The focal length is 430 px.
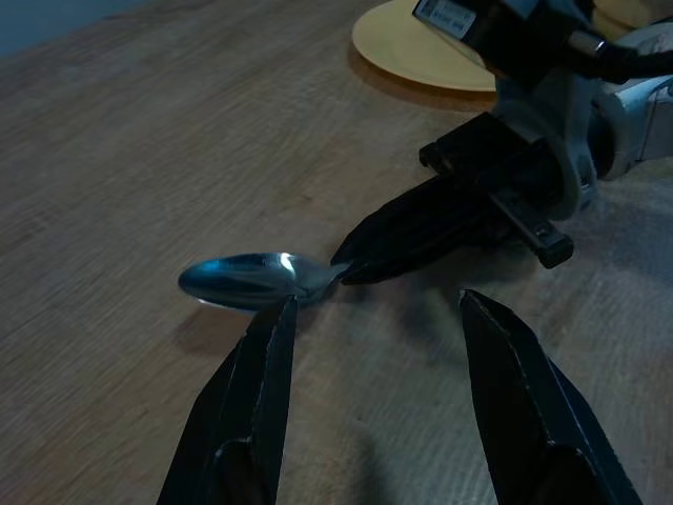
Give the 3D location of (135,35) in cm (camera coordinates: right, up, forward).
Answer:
(-20.4, 21.4, 42.4)

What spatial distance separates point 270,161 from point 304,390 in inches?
6.39

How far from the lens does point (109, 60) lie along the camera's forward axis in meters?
0.39

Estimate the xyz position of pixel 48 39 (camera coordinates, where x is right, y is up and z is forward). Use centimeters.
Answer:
(-28.3, 20.4, 41.3)

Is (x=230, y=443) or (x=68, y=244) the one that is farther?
(x=68, y=244)

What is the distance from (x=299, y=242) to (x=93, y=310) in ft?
0.35

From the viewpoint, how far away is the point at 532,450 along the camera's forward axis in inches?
2.69

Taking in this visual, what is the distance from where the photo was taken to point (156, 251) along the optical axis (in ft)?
0.77

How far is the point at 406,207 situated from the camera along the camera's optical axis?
0.719 feet

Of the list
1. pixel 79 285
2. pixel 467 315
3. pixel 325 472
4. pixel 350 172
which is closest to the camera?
pixel 467 315

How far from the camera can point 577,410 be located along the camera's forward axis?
0.07 m

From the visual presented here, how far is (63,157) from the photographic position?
11.43 inches

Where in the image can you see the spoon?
(253, 280)

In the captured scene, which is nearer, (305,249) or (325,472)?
(325,472)

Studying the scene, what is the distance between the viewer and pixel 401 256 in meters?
0.21

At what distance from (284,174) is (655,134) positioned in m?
0.20

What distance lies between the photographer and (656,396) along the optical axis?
181mm

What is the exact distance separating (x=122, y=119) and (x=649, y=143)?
0.34m
